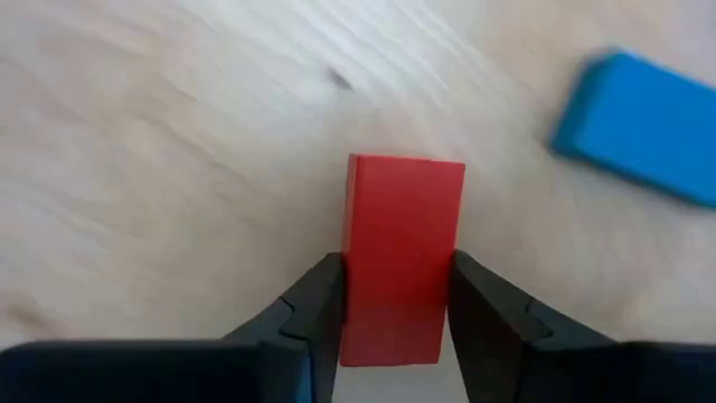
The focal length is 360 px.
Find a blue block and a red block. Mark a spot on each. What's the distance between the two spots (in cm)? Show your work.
Blue block: at (648, 123), depth ≈ 10.0 cm
Red block: at (402, 260), depth ≈ 10.3 cm
Offset across the image ≈ 7.8 cm
Depth offset = 10.3 - 10.0 = 0.3 cm
Distance = √(offset across the image² + depth offset²) = √(7.8² + 0.3²) = 7.8 cm
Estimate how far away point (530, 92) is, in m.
0.111
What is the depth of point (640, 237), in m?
0.118
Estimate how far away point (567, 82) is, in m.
0.111
